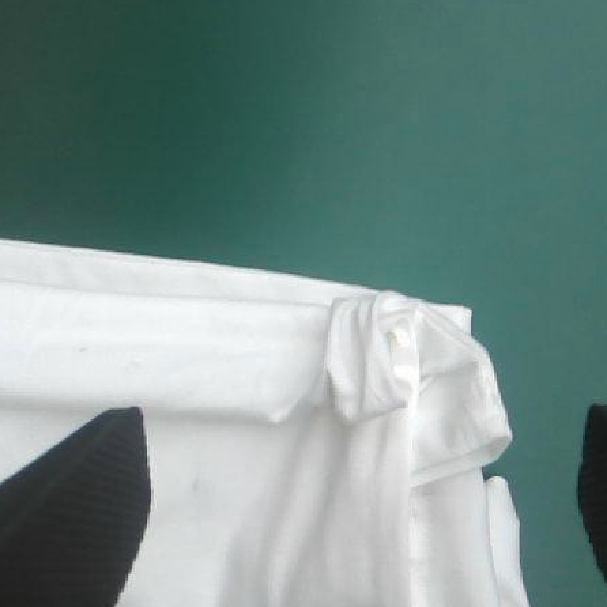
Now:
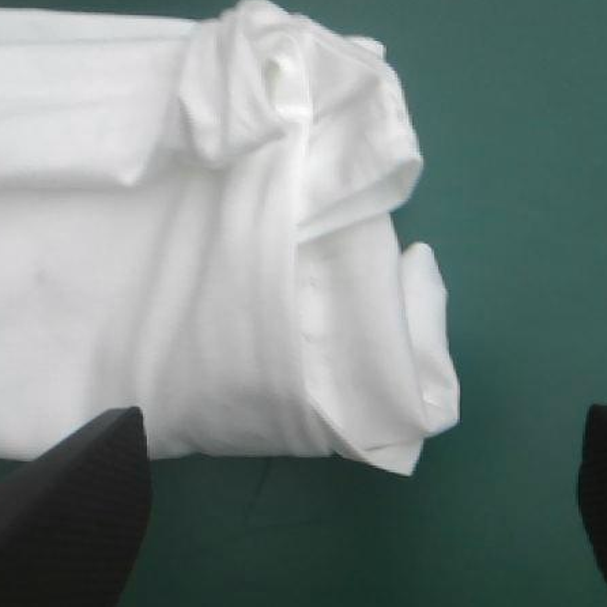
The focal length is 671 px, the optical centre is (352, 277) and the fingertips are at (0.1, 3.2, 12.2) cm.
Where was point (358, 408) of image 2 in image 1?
out of view
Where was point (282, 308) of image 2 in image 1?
[396, 545]
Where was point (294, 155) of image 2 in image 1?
[409, 414]
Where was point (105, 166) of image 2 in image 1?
[260, 408]
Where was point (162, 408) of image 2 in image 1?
out of view
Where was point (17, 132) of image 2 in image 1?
[195, 376]
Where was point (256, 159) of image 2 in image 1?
[378, 414]
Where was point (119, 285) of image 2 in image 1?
[254, 498]
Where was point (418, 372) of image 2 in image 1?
[500, 601]
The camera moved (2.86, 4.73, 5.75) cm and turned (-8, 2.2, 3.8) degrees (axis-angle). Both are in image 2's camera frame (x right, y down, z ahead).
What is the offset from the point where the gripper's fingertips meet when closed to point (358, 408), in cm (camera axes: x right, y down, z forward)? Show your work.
In image 1: out of view, so can't triangulate
Depth: about 18.8 cm
Right of the camera = (x - centre x) * depth / focal length = (358 - 352) * 18.8 / 671 = 0.2 cm
Down from the camera = (y - centre y) * depth / focal length = (408 - 277) * 18.8 / 671 = 3.7 cm
From the fingertips = (right, down, depth) - fingertips = (0.2, 3.7, 18.8) - (0.1, 3.2, 12.2) = (0.1, 0.5, 6.6) cm
If I closed now, would that point be between the fingertips? no
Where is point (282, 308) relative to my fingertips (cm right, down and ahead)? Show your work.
In image 1: (396, 545)
Lens distortion: small
With the camera's turn undone = (396, 545) rotated by (8, -2.2, -3.8) degrees = (383, 439)
Disparity in y = 439 - 308 = 131 px
Pixels from centre = 439 - 277 = 162 px
Depth = (focal length * move down - pixels from centre * move ahead) / disparity = (671 * 4.73 - 162 * 5.75) / 131 = (3173.83 - 931.5) / 131 = 2242.33 / 131 = 17.1 cm
Right of the camera = (x - centre x) * depth / focal length = (282 - 352) * 17.1 / 671 = -1.8 cm
Down from the camera = (y - centre y) * depth / focal length = (308 - 277) * 17.1 / 671 = 0.8 cm
From the fingertips = (right, down, depth) - fingertips = (-1.8, 0.8, 17.1) - (0.1, 3.2, 12.2) = (-1.9, -2.4, 4.9) cm
If I closed now, would that point be between the fingertips? no
